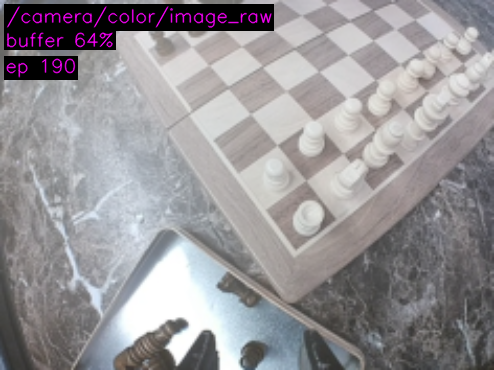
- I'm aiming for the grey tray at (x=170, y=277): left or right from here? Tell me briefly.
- left
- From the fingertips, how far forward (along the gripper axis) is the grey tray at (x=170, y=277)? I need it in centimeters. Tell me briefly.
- About 8.6 cm along the axis.
